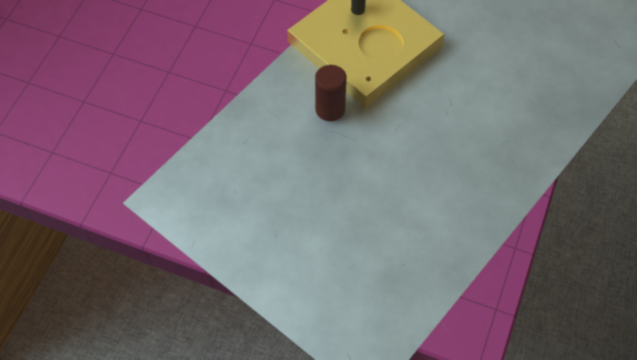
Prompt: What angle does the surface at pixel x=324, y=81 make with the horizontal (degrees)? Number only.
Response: 1

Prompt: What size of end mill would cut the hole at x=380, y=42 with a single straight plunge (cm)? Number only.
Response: 3.6

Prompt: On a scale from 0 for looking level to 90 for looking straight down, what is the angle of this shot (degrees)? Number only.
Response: 61

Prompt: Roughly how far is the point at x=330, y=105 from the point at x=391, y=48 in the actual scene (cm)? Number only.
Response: 8.2

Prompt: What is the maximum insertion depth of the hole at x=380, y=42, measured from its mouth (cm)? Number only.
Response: 0.5

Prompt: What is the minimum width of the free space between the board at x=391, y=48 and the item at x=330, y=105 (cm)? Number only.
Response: 0.9

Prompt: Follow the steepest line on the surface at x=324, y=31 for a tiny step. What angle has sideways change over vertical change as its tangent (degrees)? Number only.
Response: 90

